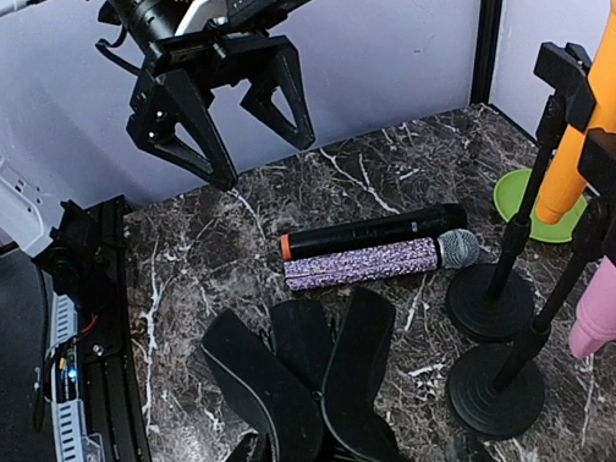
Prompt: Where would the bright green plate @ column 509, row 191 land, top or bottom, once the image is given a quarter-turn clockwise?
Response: bottom

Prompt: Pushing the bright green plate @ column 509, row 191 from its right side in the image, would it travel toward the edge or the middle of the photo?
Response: the middle

